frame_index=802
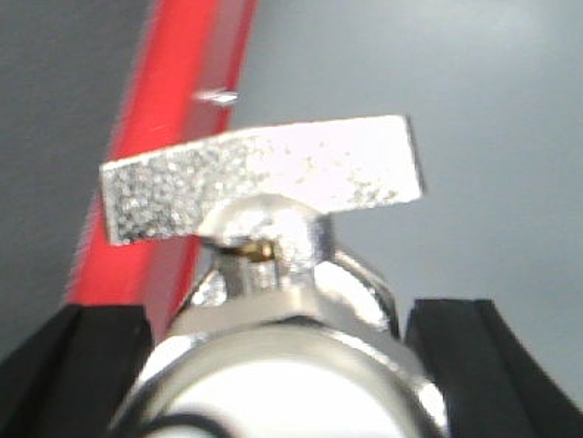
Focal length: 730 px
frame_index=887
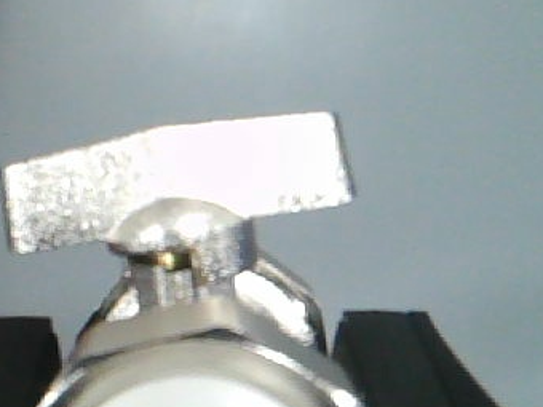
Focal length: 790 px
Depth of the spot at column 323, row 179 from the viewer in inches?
about 8.9 inches
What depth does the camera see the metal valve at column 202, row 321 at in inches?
about 5.8 inches
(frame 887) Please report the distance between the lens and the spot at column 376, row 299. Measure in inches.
about 46.6 inches
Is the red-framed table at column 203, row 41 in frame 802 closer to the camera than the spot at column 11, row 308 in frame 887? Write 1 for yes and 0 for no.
1
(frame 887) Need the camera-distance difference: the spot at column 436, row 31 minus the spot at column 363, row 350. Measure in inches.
about 44.9 inches
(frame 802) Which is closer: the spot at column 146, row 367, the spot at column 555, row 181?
the spot at column 146, row 367
